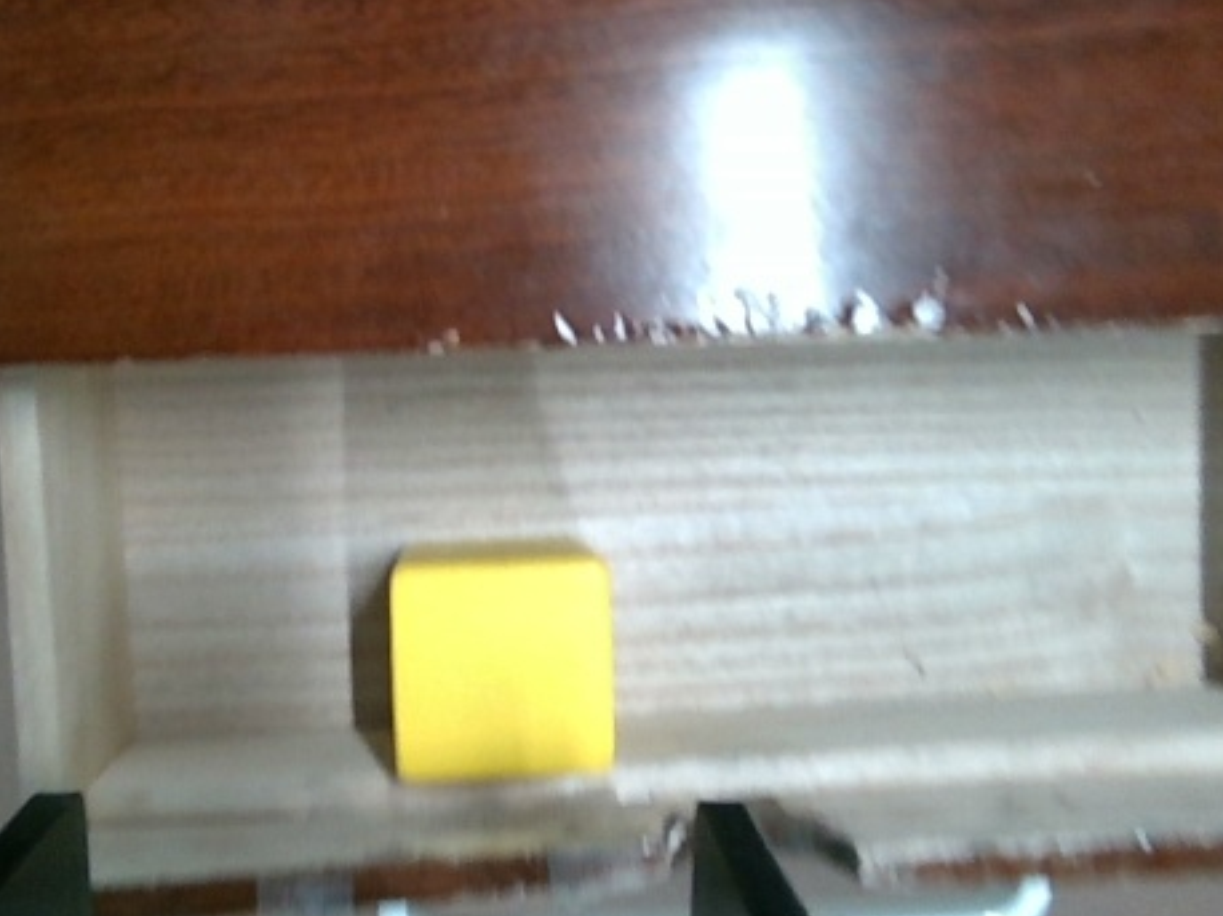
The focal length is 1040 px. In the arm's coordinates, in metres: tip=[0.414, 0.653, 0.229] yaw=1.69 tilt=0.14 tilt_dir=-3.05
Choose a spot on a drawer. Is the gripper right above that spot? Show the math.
Drawer: at (810, 527)
Where the gripper would land: (416, 724)
Error right in the image: about 0.104 m
Error up in the image: about 0.040 m
Image right, in the arm's axes = (cos(yaw), sin(yaw)) = (cos(1.69), sin(1.69)) = (-0.119, 0.993)
Image up, in the arm's axes = (-sin(yaw), cos(yaw)) = (-0.993, -0.119)
Move = error right * image right + error up * image up = 0.104 * (-0.119, 0.993) + 0.040 * (-0.993, -0.119) = (-0.052, 0.099) m
New position = tip + move = (0.414, 0.653) + (-0.052, 0.099) = (0.362, 0.752) m
Length of the move = sqrt((-0.052)^2 + 0.099^2) = 0.112 m
Lined up (within 0.02 m)? 0.112 >= 0.02, so no
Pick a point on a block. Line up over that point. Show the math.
Block: at (506, 660)
Where the gripper would land: (416, 724)
Error right in the image: about 0.020 m
Error up in the image: about 0.014 m
Image right, in the arm's axes = (cos(yaw), sin(yaw)) = (cos(1.69), sin(1.69)) = (-0.119, 0.993)
Image up, in the arm's axes = (-sin(yaw), cos(yaw)) = (-0.993, -0.119)
Move = error right * image right + error up * image up = 0.020 * (-0.119, 0.993) + 0.014 * (-0.993, -0.119) = (-0.016, 0.018) m
New position = tip + move = (0.414, 0.653) + (-0.016, 0.018) = (0.398, 0.671) m
Length of the move = sqrt((-0.016)^2 + 0.018^2) = 0.024 m
Lined up to begin with (within 0.02 m)? 0.024 >= 0.02, so no
